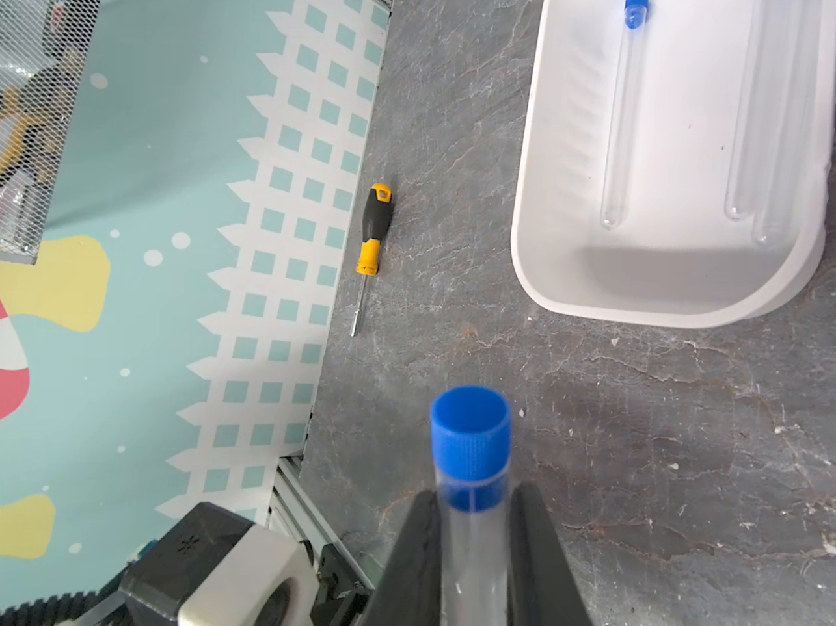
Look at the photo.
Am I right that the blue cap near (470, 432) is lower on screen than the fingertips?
no
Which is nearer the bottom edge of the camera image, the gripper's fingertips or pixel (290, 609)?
pixel (290, 609)
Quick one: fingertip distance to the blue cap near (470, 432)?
1.0 in
